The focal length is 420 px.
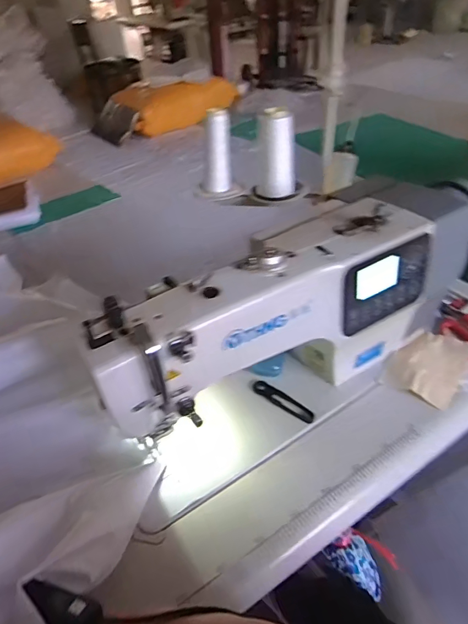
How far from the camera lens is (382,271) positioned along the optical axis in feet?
1.823

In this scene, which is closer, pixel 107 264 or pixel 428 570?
pixel 428 570

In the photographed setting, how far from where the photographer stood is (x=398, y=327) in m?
0.666

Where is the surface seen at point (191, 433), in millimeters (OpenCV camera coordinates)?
(-62, 173, 599)

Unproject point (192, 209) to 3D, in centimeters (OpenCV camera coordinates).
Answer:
(-24.8, -60.8, 250.4)

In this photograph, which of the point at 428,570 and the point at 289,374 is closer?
the point at 289,374

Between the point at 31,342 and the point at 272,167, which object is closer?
the point at 31,342

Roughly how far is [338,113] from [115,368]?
69.9 centimetres

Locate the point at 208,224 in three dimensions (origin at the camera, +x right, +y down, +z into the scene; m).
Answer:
(-0.157, -0.525, 2.516)

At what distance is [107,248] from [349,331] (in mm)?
2287

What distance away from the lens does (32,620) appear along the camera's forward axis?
13.18 inches

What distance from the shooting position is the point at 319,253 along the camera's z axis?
51.6 cm

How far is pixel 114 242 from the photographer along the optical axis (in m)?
2.664

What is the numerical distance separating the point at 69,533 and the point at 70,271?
85.64 inches

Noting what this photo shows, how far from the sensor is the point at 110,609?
1.351ft

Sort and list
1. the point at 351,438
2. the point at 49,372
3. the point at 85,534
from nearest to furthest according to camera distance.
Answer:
the point at 85,534
the point at 351,438
the point at 49,372

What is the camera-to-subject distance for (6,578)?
35.0 centimetres

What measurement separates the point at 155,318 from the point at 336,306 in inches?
8.98

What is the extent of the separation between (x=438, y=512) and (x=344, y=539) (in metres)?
0.355

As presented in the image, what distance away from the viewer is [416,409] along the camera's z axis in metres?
0.601

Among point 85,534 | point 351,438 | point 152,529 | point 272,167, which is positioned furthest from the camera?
point 272,167

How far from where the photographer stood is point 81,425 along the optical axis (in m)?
0.660

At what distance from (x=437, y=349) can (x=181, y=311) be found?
44.0 cm
